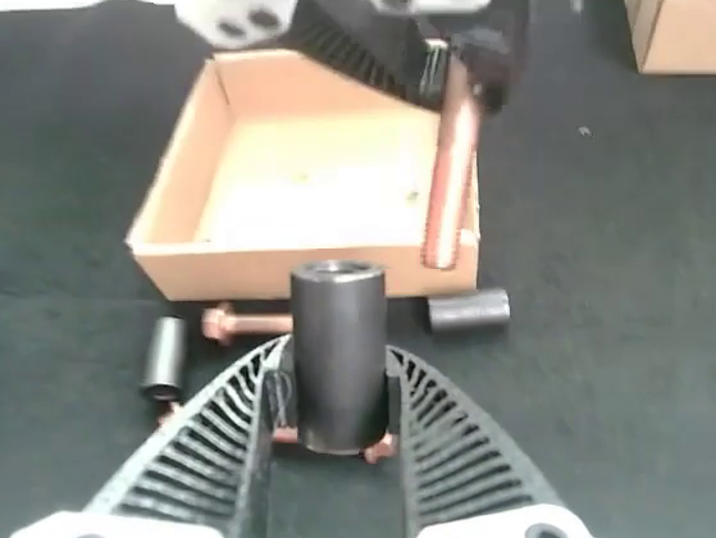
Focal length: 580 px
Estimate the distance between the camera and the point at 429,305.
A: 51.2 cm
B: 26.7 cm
B

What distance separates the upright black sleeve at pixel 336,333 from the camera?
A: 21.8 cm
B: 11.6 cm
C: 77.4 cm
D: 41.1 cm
B

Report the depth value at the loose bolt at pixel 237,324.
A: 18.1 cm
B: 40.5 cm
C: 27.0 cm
C

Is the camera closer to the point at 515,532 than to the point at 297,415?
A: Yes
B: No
A

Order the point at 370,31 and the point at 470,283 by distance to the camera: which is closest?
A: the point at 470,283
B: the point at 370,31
B

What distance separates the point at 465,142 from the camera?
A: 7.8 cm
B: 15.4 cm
B

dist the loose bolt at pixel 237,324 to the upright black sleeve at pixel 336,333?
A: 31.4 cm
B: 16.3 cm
B

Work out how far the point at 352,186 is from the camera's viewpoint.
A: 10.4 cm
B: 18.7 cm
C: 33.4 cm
C

